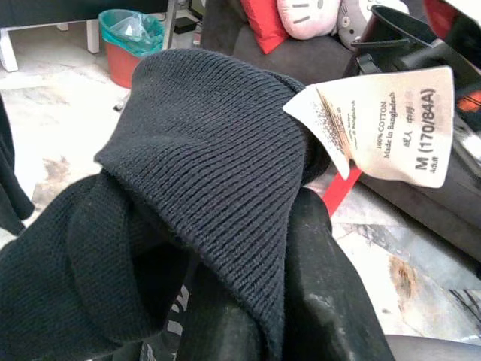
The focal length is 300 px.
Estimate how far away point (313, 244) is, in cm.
6.1
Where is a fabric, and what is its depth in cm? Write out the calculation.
Pixel: (263, 14)
Edge pixels: (251, 28), (279, 18)
Size in the image = √((279 − 251)² + (28 − 18)²) = 30 px
Real size ≈ 9.3 cm
Distance from the camera = focal length × real size ÷ size in the image = 300 × 9.3 ÷ 30 = 93.0 cm
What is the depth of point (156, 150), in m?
0.067
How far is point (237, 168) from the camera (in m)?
0.067
